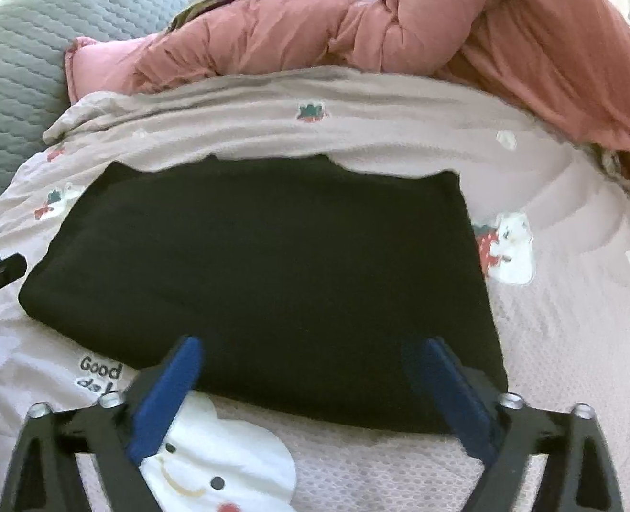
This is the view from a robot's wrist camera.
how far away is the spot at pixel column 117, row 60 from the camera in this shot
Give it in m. Maybe 0.522 meters.
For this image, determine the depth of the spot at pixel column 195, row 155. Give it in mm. Depth: 332 millimeters.
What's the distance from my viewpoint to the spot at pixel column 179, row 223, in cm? It's roughly 23.9 centimeters from the lens.
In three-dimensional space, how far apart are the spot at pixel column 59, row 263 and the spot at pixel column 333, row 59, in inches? Close to 20.0 inches.
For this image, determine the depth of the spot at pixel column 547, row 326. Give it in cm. Around 16.8 centimeters.
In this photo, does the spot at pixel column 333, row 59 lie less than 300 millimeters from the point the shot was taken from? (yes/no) no
